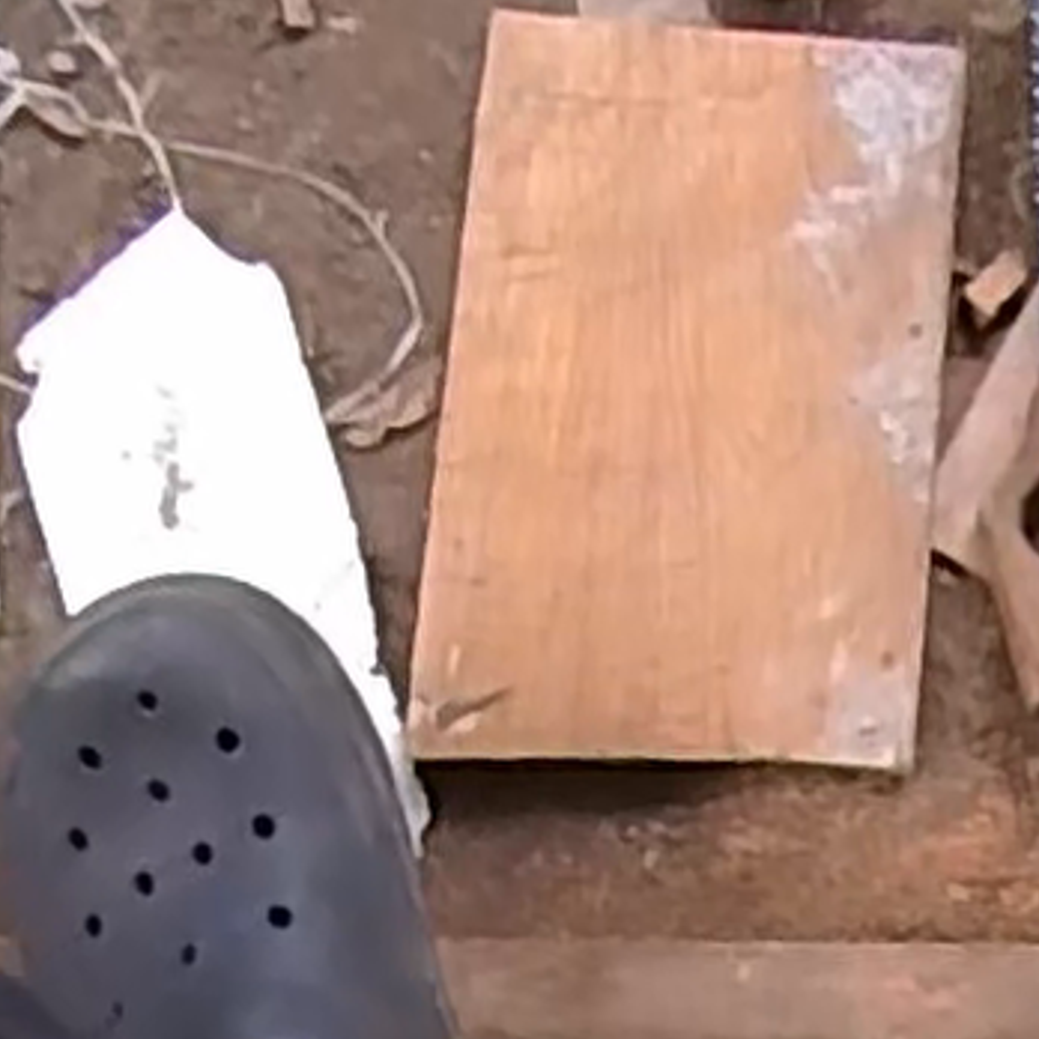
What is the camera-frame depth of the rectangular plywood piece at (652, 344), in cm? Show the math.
Edges: (686, 24), (686, 763)
Physical size across the line of sight ≈ 25.9 cm
Apparent size = 763 - 24 = 739 px
Focal length ≈ 2070 px
Distance = focal length × physical size / apparent size = 2070 × 25.9 / 739 = 72.5 cm
